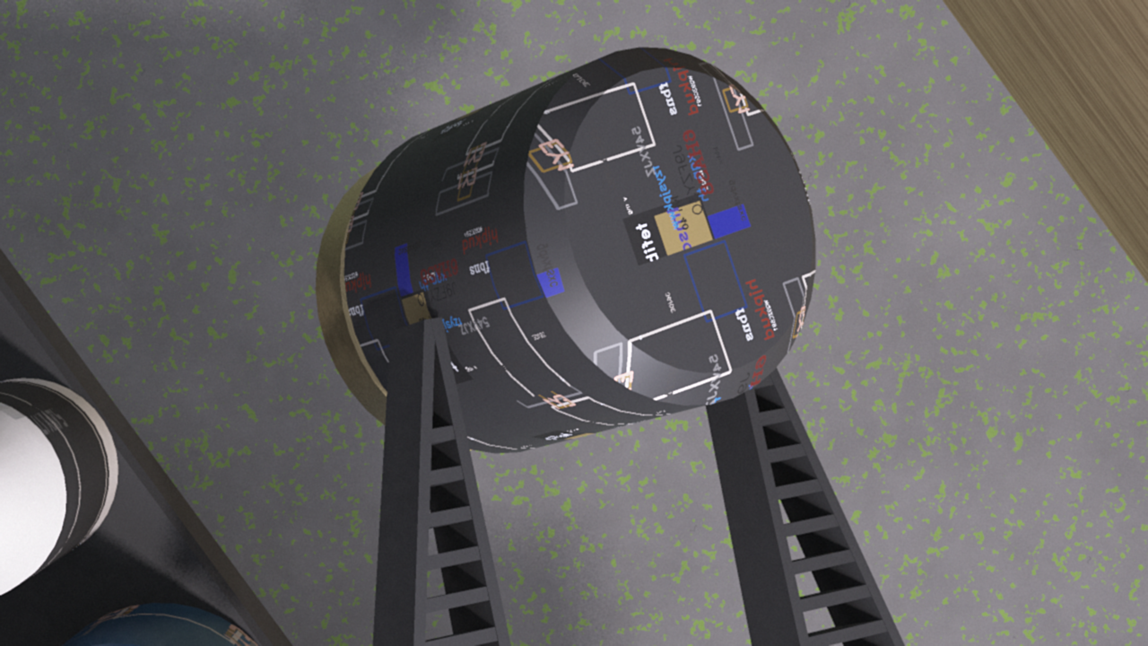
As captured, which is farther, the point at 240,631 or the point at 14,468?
the point at 240,631

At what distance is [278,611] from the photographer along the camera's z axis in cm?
144.4

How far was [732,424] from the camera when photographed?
0.699 metres

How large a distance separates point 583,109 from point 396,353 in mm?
70

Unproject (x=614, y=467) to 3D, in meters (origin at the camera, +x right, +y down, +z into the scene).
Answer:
(0.019, 0.069, 1.442)

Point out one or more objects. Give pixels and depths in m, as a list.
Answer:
- jar [579, 251]: 0.621 m

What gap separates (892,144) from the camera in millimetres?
1438

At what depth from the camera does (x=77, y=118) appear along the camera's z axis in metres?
1.437

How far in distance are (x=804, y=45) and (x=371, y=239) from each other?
2.584 feet

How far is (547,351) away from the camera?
63.2 cm

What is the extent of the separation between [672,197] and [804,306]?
42 millimetres

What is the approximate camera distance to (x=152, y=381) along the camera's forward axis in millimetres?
1441

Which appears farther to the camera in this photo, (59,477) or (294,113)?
(294,113)

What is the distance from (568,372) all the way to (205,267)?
825 mm

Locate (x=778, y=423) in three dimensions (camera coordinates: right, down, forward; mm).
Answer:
(48, 23, 704)

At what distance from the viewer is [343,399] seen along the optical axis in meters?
1.441

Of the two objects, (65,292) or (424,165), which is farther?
(65,292)

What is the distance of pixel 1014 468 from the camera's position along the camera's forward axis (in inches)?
56.78
